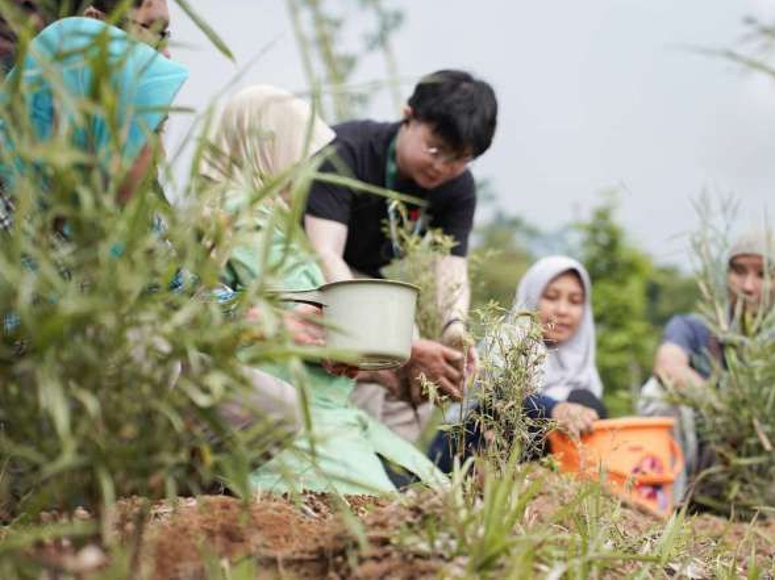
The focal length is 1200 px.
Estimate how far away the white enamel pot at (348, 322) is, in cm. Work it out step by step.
Edge pixels: (279, 296), (418, 295)
Physical size: about 29.4 cm
Apparent size = sqrt((418 - 279)^2 + (296 - 295)^2) = 139 px
Distance from the camera = focal length * physical size / apparent size = 1200 * 29.4 / 139 = 253.8 cm
